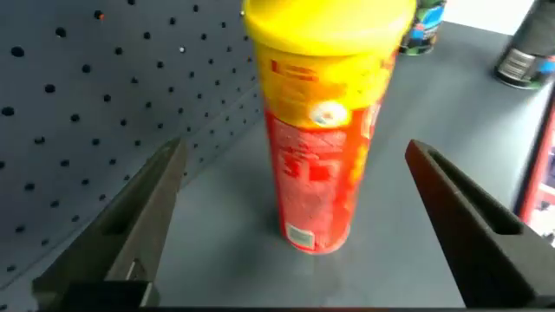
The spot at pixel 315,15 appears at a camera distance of 113mm.
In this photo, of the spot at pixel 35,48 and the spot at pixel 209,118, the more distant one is the spot at pixel 209,118.
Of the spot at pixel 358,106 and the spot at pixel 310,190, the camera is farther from the spot at pixel 310,190.
